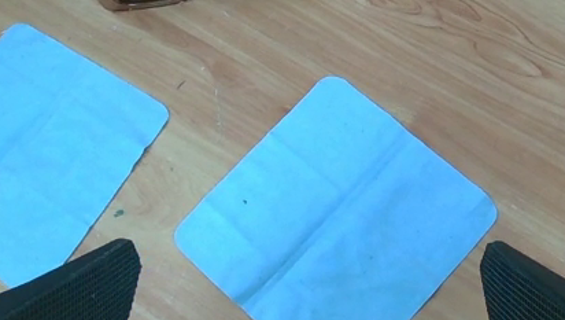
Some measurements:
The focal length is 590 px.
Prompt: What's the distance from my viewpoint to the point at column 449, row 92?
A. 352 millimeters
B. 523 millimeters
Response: A

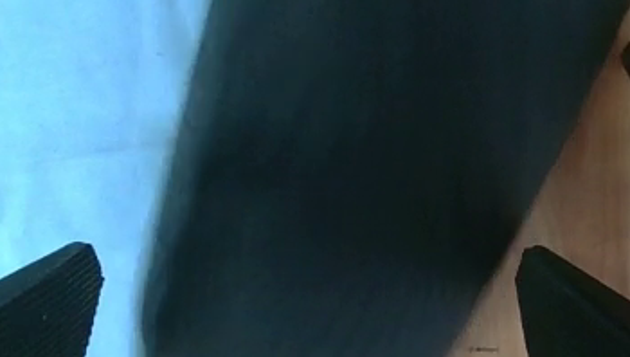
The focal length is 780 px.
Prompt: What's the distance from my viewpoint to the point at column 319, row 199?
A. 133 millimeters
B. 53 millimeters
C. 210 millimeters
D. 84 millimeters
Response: A

